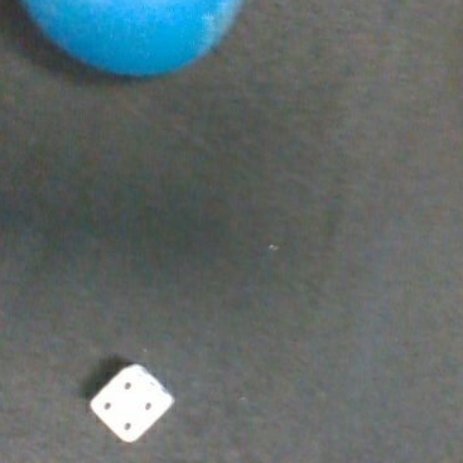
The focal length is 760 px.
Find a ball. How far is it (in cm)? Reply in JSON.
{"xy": [124, 32], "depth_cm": 19.2}
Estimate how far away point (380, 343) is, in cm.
23.7
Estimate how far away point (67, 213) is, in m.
0.239
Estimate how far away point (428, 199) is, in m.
0.237
